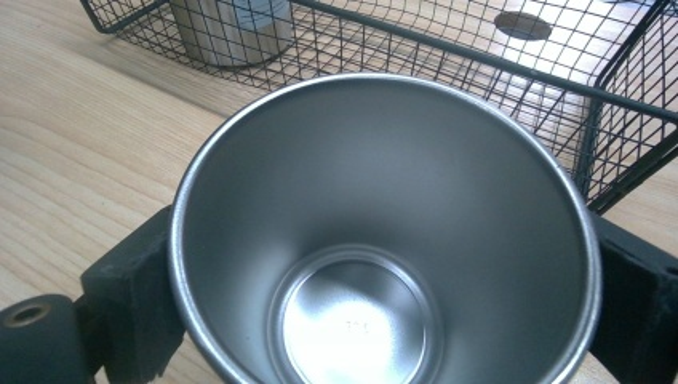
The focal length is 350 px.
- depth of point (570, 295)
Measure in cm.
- about 6.6cm
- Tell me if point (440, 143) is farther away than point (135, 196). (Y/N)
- N
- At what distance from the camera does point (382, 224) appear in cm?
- about 10.9cm
